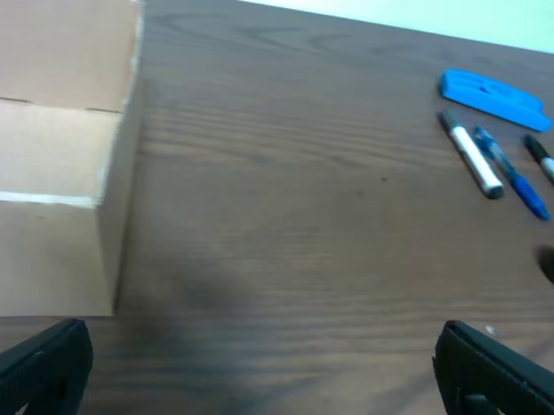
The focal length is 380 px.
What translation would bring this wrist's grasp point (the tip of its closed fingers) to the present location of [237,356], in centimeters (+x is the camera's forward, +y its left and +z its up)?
(12.1, 1.8, -5.3)

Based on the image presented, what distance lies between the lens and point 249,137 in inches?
13.71

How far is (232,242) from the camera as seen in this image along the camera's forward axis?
0.875 feet

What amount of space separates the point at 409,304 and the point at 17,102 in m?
0.349

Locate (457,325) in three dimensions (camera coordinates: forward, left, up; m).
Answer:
(0.091, -0.043, -0.028)

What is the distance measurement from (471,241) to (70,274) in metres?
0.314

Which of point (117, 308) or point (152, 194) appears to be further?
point (152, 194)

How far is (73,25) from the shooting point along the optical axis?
10.22 inches

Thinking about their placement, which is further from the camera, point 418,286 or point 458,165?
point 458,165

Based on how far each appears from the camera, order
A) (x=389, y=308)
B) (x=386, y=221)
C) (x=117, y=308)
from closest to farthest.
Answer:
1. (x=117, y=308)
2. (x=389, y=308)
3. (x=386, y=221)

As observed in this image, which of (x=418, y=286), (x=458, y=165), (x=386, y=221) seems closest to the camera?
(x=418, y=286)

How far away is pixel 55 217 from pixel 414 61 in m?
0.566

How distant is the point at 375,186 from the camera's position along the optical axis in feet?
1.150

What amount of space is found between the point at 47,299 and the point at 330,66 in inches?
16.67

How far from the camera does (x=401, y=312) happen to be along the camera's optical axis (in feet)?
0.874

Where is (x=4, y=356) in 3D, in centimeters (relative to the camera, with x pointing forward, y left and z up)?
(6.8, 5.2, -2.9)

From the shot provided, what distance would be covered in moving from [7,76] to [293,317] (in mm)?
283

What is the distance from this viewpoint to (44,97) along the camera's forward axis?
0.298 metres

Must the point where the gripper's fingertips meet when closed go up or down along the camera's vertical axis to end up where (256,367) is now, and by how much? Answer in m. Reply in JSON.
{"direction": "down", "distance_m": 0.058}

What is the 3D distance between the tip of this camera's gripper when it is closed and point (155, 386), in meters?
0.130

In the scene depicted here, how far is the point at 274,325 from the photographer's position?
0.770ft

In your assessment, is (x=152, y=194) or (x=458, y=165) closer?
(x=152, y=194)

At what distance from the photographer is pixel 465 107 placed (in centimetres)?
50.7

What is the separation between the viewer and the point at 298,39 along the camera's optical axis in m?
0.516

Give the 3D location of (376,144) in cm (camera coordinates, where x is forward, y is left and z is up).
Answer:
(39.6, -10.3, 6.6)

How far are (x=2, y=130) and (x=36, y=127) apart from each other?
0.023 meters

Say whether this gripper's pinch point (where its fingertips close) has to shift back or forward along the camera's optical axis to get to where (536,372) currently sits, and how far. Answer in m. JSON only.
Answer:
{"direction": "back", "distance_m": 0.026}
